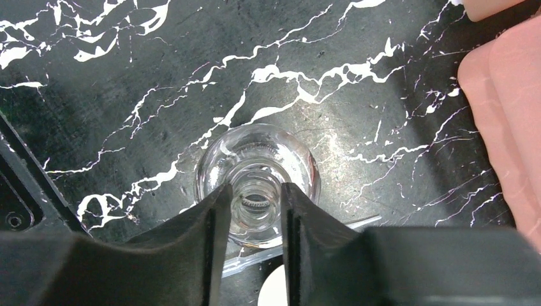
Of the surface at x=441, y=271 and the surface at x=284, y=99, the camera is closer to the surface at x=441, y=271.
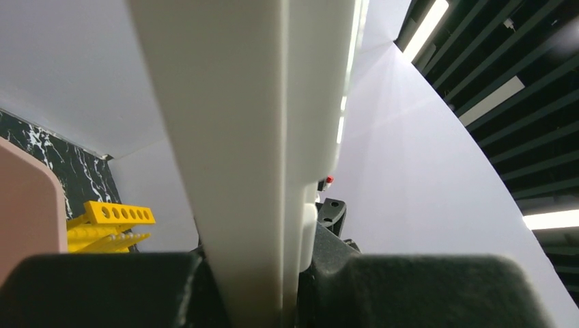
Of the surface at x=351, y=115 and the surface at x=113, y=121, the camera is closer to the surface at x=113, y=121.
